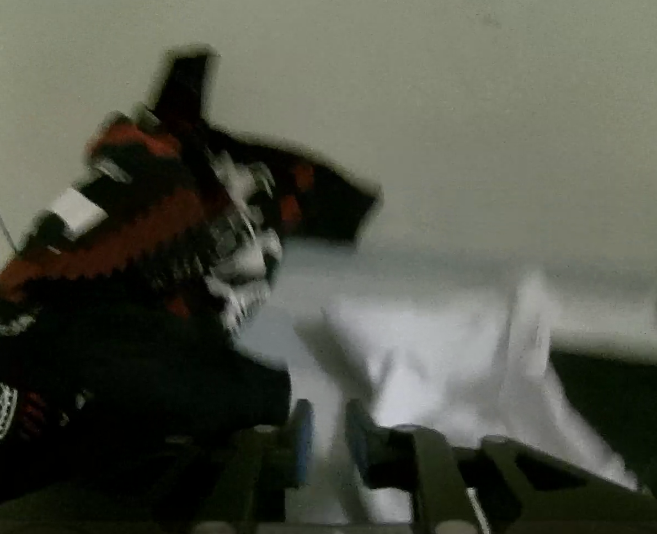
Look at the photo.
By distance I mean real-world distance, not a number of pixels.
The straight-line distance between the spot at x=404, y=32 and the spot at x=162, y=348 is 29 cm.
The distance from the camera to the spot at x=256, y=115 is 34 cm.
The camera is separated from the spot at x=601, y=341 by 26 cm.
